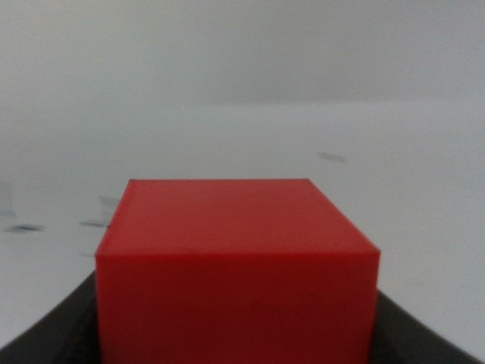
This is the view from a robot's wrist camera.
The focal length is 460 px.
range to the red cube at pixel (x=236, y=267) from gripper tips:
0.041 meters
